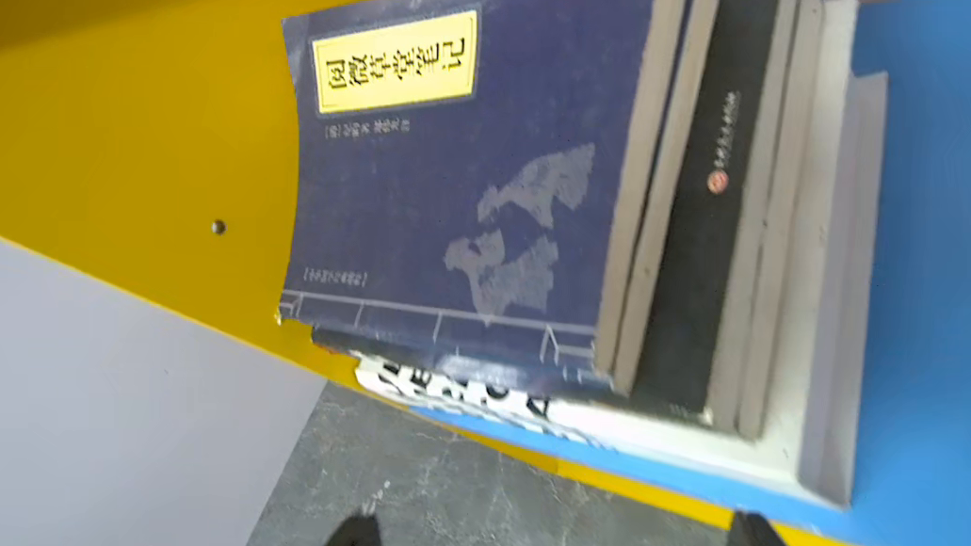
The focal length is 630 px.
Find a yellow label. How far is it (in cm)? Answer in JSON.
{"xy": [412, 62], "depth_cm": 25.4}
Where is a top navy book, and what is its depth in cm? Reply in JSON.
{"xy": [468, 86], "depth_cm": 23.4}
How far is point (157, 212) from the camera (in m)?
0.245
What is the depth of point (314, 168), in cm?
28.5
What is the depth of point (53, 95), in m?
0.223
